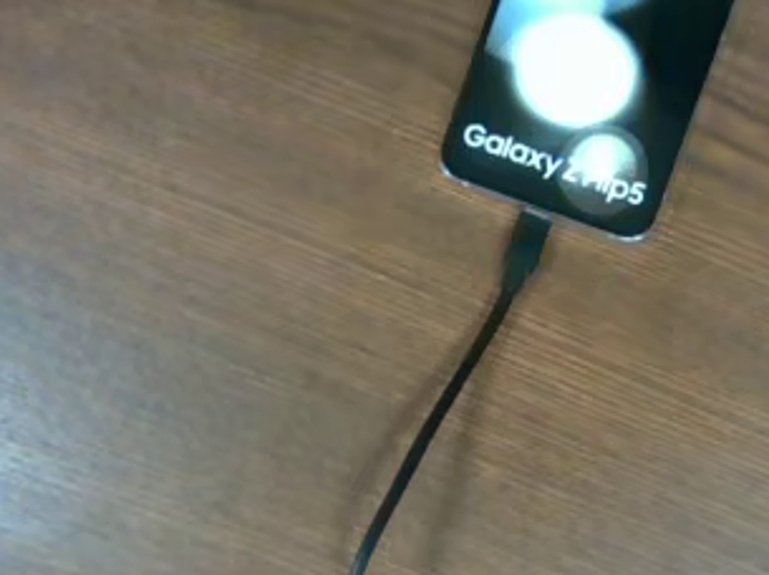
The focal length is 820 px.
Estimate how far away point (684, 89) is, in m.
0.260
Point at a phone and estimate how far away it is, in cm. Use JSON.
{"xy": [603, 26], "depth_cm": 25.9}
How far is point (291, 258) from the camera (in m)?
0.269
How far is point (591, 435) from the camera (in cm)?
27.1
